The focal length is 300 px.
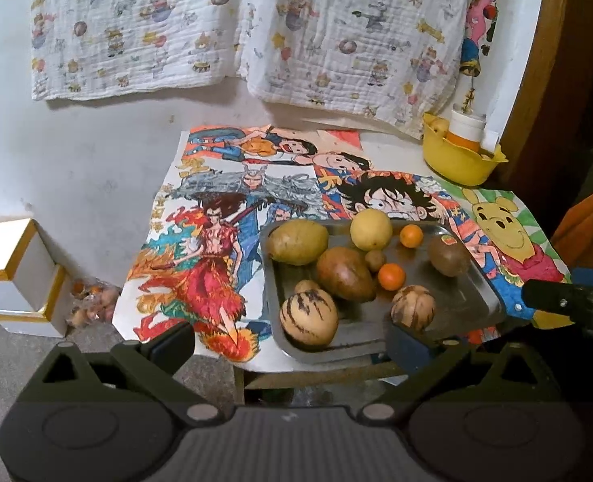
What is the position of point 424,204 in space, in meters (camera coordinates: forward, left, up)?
(0.508, -0.232, 0.069)

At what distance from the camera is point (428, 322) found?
0.280 m

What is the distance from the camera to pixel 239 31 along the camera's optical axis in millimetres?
469

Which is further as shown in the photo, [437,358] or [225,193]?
[225,193]

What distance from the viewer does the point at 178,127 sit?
60.5 centimetres

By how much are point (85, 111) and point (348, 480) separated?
2.553 feet

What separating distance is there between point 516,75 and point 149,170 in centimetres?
96.1

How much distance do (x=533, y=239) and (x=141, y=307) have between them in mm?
690

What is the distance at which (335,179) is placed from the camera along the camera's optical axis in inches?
20.58

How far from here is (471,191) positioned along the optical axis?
0.585 meters

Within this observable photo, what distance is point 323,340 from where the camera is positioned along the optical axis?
25.8 cm

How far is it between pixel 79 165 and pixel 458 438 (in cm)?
86.0

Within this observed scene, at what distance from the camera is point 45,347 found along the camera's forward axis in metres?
0.747

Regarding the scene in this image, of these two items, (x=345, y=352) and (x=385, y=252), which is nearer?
(x=345, y=352)

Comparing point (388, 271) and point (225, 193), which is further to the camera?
point (225, 193)

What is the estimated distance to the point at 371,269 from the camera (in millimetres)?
356

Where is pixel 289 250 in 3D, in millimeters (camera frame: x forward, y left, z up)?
(326, 8, -11)
